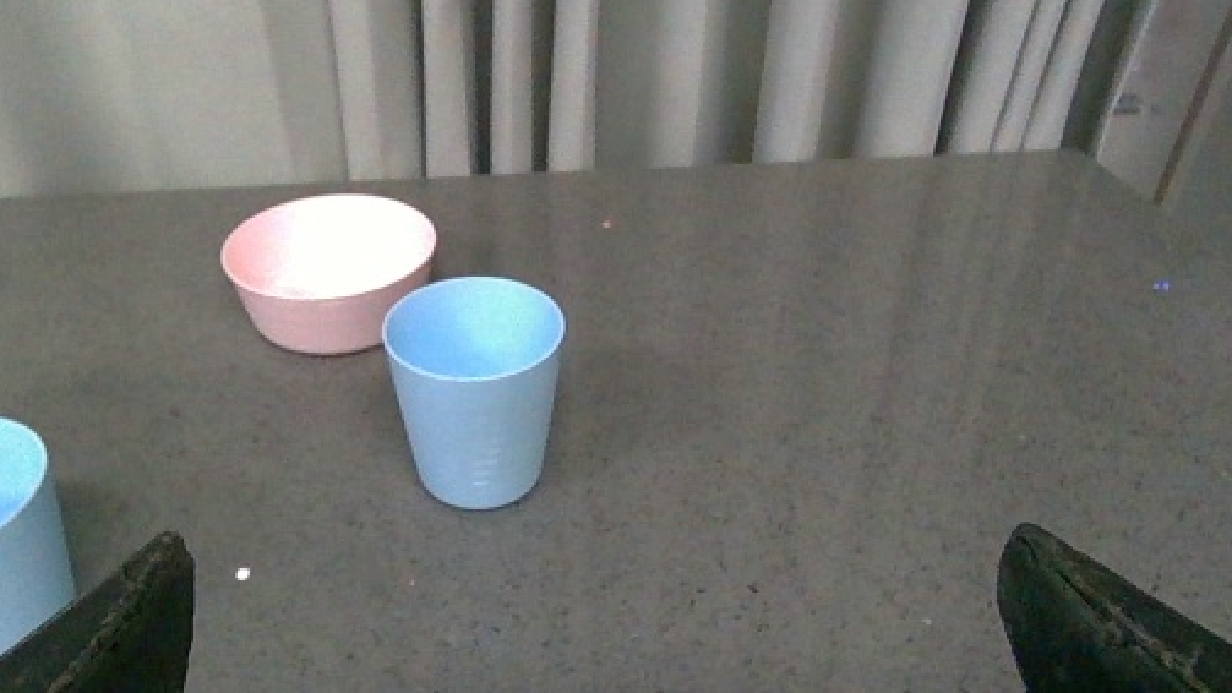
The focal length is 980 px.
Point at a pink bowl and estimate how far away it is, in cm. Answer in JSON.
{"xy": [319, 265], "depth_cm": 59.5}
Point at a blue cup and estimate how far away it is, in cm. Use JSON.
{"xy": [471, 339], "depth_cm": 44.8}
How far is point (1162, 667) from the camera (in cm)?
7.7
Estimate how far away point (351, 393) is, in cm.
50.4
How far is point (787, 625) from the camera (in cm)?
37.5
